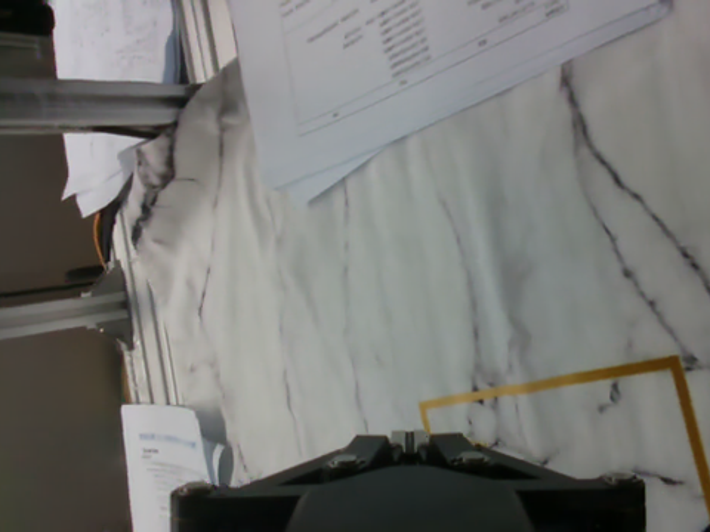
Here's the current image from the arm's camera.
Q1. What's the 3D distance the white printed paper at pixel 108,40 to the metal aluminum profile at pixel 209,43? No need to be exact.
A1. About 22 centimeters.

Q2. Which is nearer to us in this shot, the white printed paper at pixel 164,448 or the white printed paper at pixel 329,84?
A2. The white printed paper at pixel 329,84.

